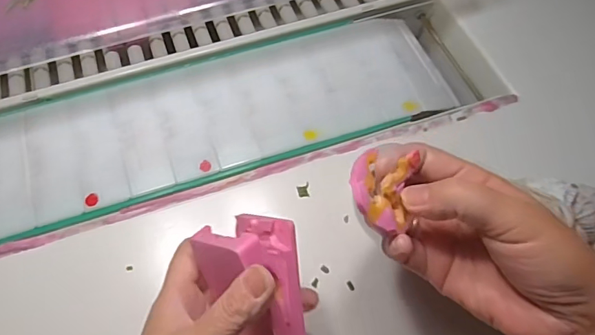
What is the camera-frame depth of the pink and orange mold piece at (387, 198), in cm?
24.7
